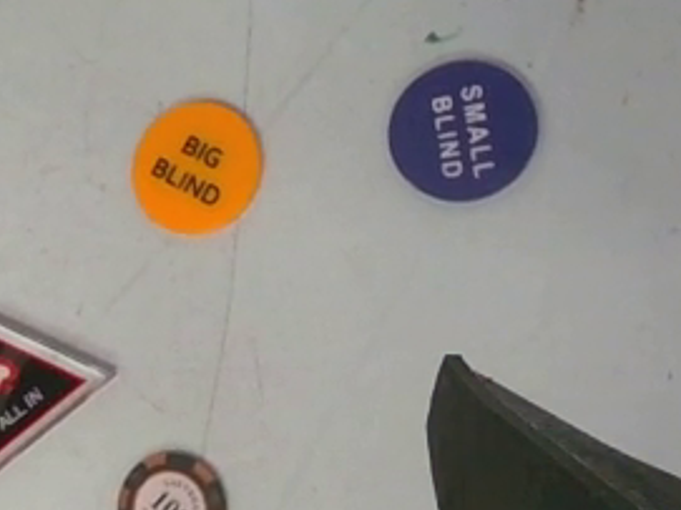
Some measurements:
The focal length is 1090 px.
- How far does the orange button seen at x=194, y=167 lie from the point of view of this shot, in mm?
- 390 millimeters
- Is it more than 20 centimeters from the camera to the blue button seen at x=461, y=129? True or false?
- true
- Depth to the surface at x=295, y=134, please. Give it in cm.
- 38.6 centimeters
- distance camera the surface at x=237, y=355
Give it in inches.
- 14.8 inches
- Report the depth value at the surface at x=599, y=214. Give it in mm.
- 360 millimeters
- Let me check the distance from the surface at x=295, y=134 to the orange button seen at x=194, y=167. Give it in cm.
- 3.8 centimeters
